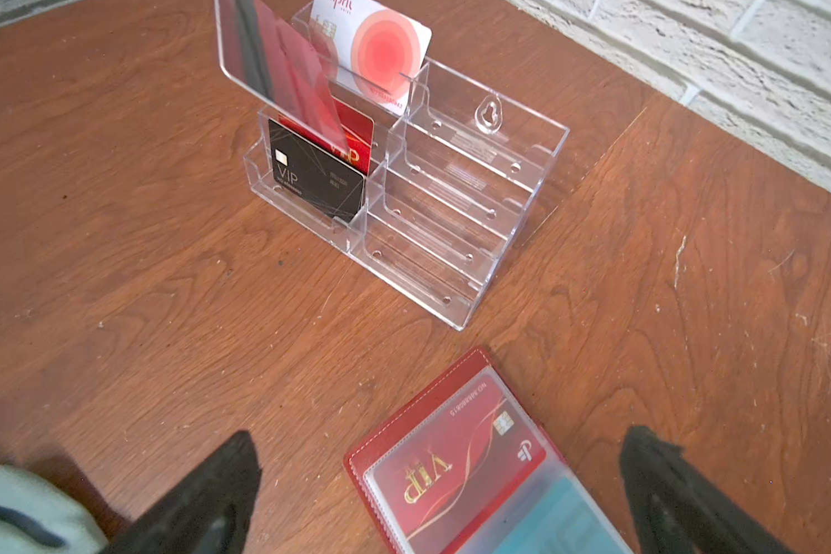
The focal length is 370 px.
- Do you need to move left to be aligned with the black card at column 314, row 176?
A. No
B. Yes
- B. Yes
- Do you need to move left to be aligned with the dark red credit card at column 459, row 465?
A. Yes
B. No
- B. No
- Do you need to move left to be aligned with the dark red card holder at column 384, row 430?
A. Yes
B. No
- A. Yes
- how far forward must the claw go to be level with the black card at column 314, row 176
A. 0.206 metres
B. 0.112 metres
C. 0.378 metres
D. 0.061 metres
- A. 0.206 metres
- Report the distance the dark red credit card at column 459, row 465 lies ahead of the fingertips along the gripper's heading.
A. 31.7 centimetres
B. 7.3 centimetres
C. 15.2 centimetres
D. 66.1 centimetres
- B. 7.3 centimetres
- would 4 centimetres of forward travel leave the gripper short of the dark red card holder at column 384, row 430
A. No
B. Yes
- B. Yes
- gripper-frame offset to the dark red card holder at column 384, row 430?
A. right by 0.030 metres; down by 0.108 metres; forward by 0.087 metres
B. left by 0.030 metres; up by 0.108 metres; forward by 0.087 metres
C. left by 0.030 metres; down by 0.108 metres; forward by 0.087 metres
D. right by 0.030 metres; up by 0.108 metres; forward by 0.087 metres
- C. left by 0.030 metres; down by 0.108 metres; forward by 0.087 metres
